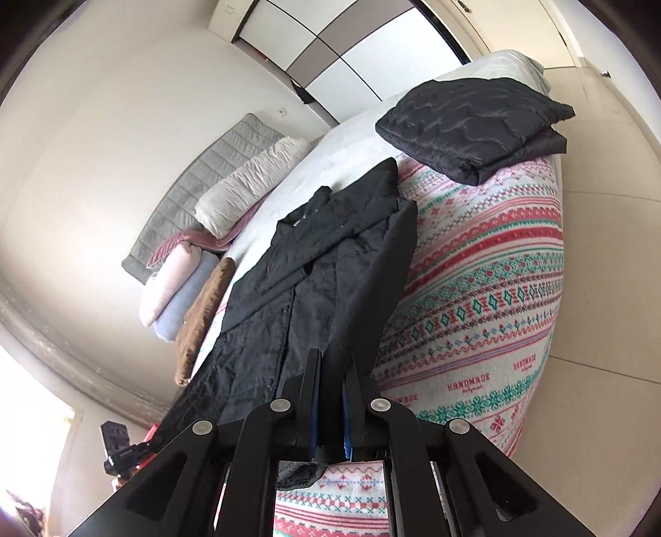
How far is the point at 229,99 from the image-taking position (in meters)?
1.767

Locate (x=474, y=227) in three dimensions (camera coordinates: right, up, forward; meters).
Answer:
(0.177, 0.077, 0.273)

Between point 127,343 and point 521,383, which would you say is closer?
point 521,383

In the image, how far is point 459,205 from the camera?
317 millimetres

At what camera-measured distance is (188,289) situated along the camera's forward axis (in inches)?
54.38

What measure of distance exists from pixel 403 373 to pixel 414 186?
1.209 ft

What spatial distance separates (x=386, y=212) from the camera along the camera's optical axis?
0.410m

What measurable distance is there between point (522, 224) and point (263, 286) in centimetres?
51.7

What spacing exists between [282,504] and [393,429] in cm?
27.0

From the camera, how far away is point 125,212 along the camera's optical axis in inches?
58.56

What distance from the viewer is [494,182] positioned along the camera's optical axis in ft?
0.931

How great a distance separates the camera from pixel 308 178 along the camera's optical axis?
108.3cm

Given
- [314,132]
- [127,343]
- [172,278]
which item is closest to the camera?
[172,278]

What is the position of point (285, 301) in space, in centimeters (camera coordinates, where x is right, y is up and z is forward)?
(-9.3, -2.2, 49.9)

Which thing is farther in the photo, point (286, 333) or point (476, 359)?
point (286, 333)

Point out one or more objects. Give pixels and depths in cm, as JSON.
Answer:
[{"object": "coat", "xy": [314, 289], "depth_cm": 44.0}, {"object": "folded black quilted jacket", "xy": [471, 124], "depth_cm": 29.5}]

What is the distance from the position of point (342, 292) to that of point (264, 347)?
7.79 inches

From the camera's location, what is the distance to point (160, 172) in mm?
1596
